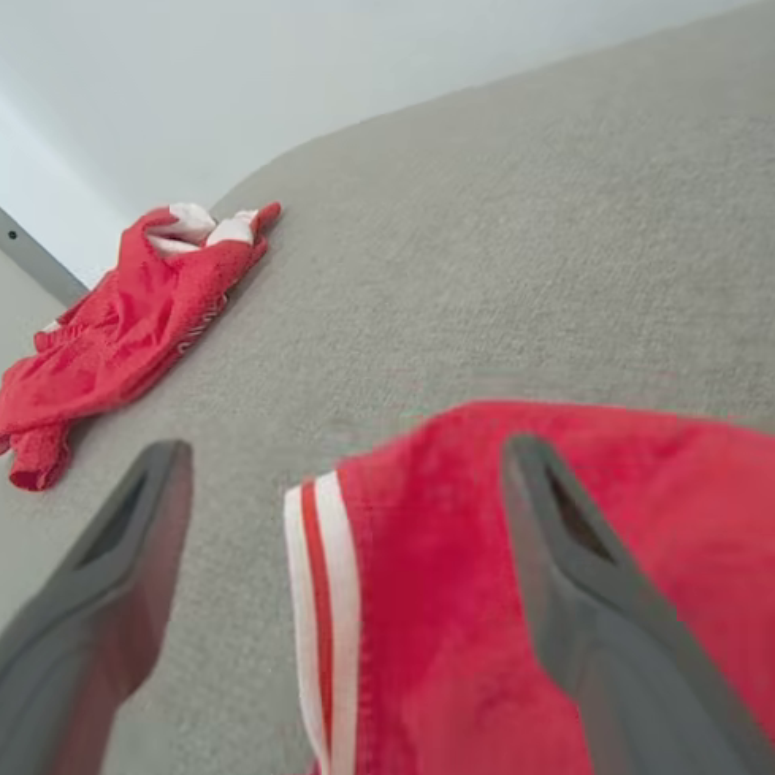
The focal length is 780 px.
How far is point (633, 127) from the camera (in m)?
0.30
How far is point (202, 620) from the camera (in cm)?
26.8
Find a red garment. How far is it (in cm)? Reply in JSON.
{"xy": [114, 343], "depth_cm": 41.8}
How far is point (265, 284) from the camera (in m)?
0.40
